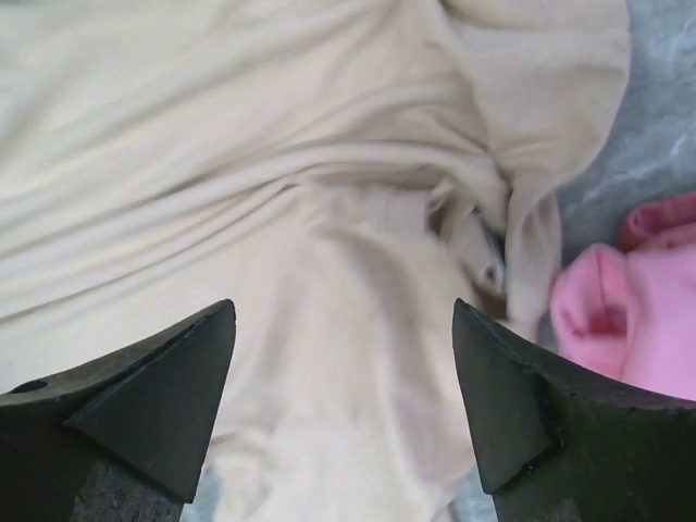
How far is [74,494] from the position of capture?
0.226 feet

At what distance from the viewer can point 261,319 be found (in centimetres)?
25.7

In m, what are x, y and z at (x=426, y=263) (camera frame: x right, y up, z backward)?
(0.038, -0.003, -0.232)

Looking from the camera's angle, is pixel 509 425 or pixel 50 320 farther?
pixel 50 320

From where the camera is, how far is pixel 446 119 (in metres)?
0.209

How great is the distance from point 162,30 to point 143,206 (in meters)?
0.094

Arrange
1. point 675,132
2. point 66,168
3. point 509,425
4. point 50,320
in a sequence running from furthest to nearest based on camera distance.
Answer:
point 50,320, point 66,168, point 675,132, point 509,425

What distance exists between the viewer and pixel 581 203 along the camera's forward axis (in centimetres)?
21.2

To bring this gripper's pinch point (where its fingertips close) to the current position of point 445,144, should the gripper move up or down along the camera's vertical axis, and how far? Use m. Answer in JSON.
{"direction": "up", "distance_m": 0.076}

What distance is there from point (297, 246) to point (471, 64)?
0.128 meters

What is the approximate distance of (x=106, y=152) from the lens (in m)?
0.239

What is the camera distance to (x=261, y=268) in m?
0.247

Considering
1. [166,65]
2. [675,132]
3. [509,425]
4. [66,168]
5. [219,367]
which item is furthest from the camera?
[66,168]

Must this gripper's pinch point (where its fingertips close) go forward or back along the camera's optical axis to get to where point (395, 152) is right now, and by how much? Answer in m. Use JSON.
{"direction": "forward", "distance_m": 0.068}

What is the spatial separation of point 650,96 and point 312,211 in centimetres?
17.1

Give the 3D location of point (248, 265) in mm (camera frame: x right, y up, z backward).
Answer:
(-63, -4, -248)

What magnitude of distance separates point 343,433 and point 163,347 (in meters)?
0.202

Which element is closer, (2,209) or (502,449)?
(502,449)

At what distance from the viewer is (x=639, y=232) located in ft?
0.653

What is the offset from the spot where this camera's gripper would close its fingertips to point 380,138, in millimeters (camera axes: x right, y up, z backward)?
(17, 79, -67)

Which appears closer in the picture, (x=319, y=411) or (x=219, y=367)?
(x=219, y=367)

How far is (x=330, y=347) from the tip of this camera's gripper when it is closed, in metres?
0.113

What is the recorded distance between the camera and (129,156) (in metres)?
0.238

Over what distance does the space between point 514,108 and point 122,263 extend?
23.8cm

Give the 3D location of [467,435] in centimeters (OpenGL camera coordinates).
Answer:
(6.8, -10.8, -26.1)

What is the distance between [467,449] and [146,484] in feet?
0.726

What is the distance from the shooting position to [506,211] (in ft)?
0.713
